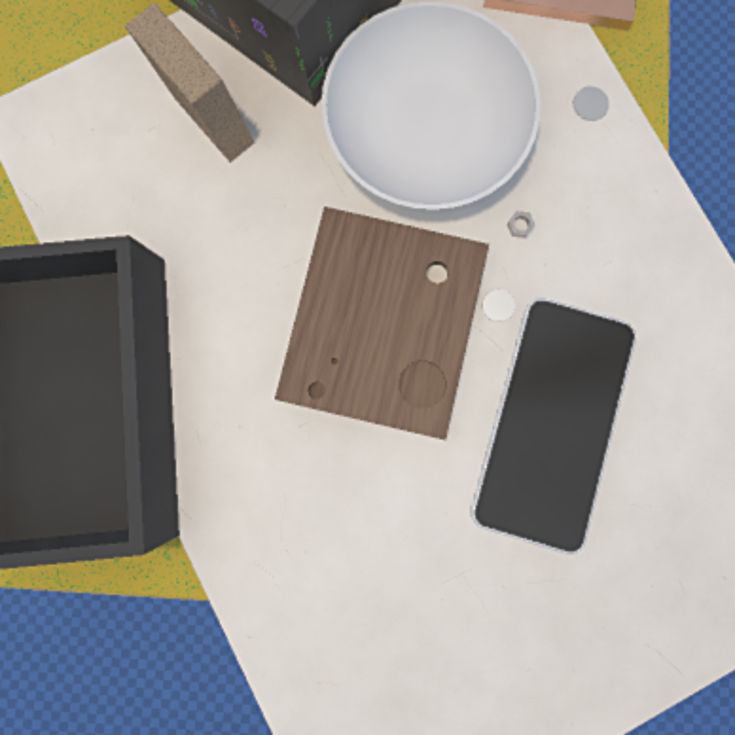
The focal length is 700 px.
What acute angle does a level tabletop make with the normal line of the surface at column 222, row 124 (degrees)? 0°
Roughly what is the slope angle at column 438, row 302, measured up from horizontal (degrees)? 0°
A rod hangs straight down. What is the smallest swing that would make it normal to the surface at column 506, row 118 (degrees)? 42°
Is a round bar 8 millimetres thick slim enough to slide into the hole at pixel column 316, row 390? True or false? True
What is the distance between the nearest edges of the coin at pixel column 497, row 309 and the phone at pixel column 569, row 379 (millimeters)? 6 millimetres
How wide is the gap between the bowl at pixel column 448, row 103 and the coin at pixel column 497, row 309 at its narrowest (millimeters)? 63 millimetres
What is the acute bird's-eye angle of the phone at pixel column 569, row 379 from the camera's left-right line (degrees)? 73°
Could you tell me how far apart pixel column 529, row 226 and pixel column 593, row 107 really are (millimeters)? 101 millimetres
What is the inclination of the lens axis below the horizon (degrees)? 85°
